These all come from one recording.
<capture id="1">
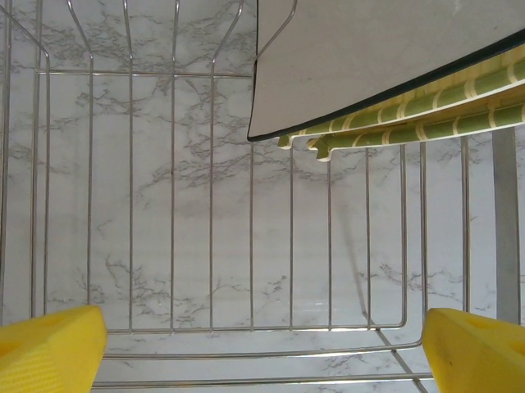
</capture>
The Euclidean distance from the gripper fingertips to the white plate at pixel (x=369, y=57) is 13 centimeters.
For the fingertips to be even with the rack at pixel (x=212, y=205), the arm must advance 17 centimeters.
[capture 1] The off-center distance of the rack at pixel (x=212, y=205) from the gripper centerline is 4 centimeters left.
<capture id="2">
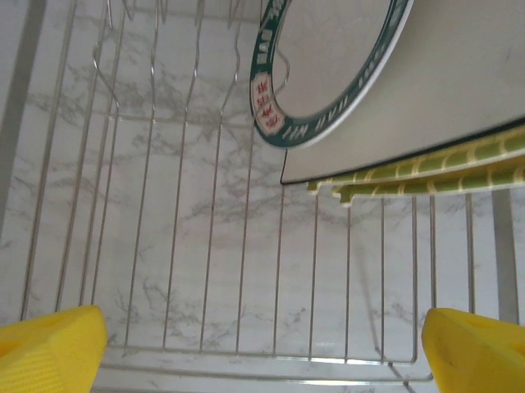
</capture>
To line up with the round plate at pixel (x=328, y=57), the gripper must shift right.
